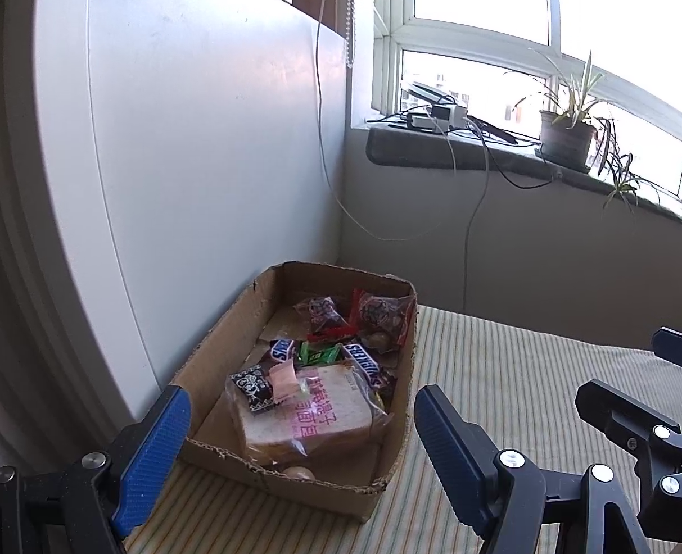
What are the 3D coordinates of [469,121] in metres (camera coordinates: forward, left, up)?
(0.642, -0.277, 0.327)

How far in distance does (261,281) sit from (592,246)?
731 mm

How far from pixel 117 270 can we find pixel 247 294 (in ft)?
0.577

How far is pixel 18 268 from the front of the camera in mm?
151

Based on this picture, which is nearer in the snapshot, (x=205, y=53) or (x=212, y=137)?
(x=205, y=53)

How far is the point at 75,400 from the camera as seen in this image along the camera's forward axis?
225 millimetres

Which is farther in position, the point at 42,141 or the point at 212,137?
the point at 212,137

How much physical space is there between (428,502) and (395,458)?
0.071 meters

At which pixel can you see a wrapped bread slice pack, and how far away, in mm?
[310,418], 240 mm

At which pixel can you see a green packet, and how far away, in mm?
(321,355), 331 mm

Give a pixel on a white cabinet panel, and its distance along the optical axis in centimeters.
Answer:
(197,177), 25.3 centimeters

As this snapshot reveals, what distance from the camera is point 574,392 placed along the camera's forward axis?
0.323m

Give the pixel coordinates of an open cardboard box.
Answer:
[310, 487]

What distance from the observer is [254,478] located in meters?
0.190

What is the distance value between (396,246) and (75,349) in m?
0.687

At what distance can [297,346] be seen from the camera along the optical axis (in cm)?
33.1

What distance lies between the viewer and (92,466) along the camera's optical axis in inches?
2.28

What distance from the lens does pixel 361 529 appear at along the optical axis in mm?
198

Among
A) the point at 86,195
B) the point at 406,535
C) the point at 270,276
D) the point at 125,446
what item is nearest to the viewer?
the point at 125,446

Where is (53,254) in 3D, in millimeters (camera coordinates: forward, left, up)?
(135, 150, 15)

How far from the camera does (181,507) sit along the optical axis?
19.2 cm
